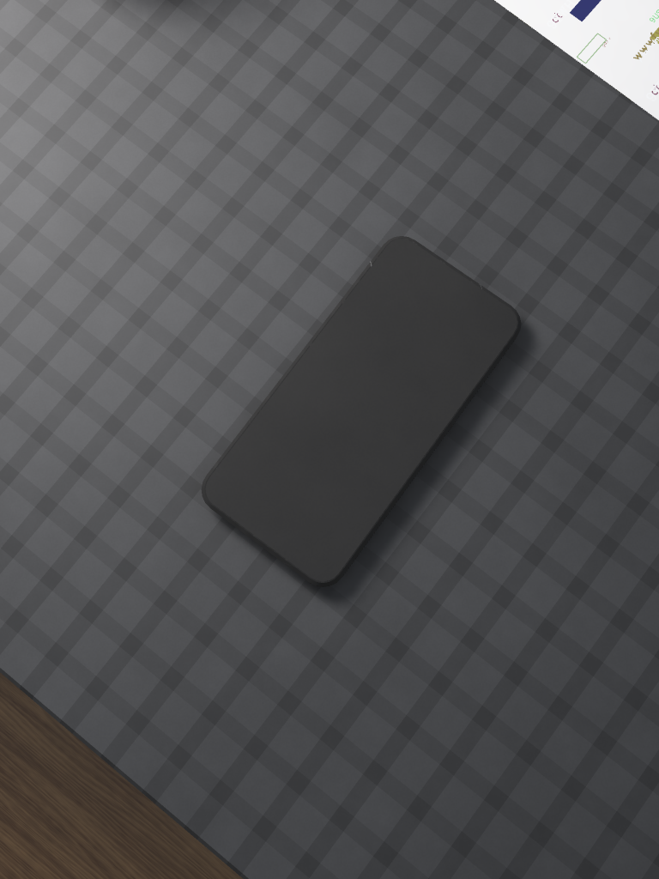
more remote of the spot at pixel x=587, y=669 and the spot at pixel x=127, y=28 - the spot at pixel x=127, y=28
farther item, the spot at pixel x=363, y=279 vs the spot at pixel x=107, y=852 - the spot at pixel x=107, y=852
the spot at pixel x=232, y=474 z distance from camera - 37.3 cm
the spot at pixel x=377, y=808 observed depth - 35.6 cm
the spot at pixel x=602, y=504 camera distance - 37.7 cm
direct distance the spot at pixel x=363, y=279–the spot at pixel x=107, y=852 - 88.7 cm
